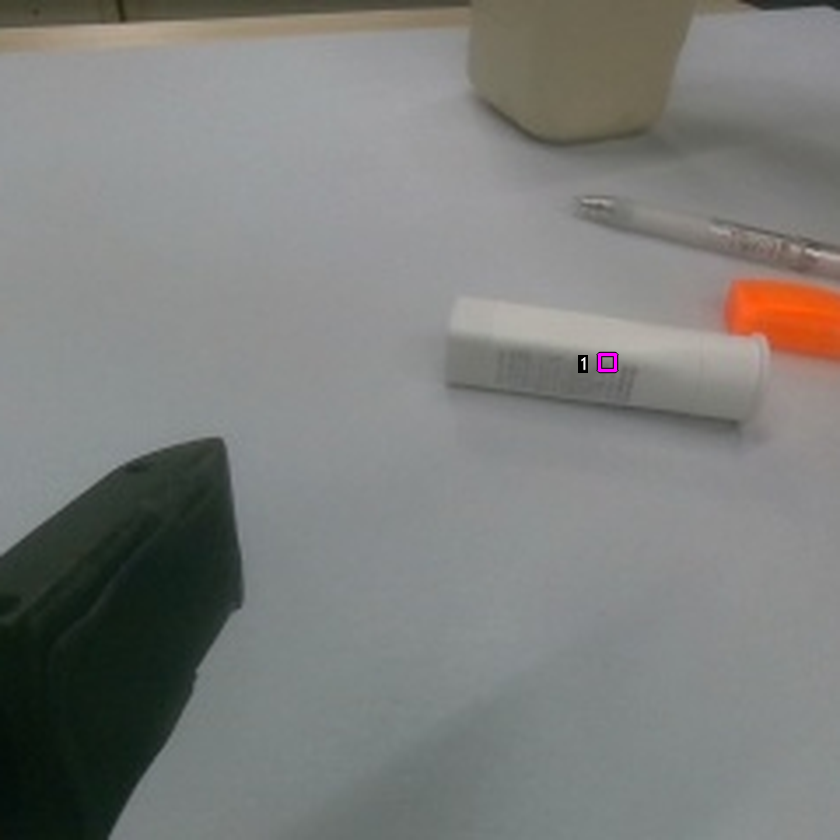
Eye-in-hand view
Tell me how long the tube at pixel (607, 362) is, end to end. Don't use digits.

Nine centimetres.

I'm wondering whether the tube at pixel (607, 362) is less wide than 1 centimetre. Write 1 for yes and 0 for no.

0

